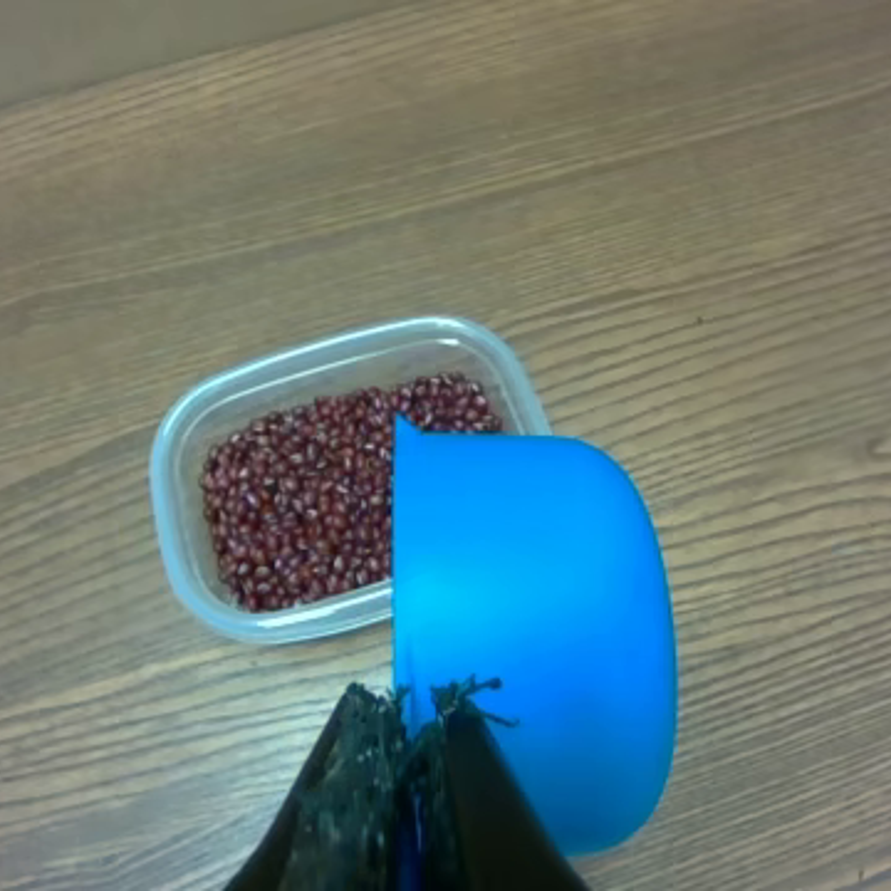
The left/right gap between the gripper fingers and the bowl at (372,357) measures 26 mm left.
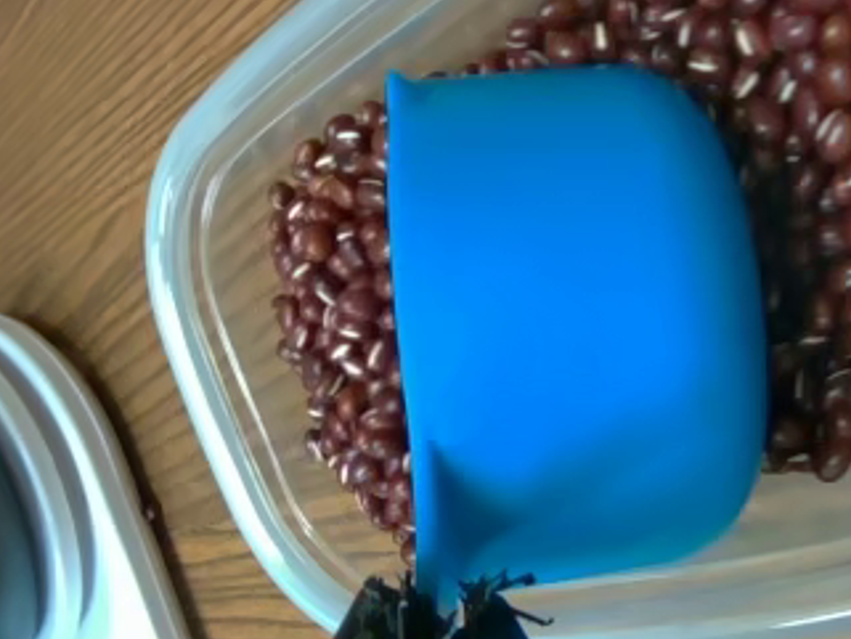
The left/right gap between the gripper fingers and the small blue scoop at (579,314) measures 16 mm right.
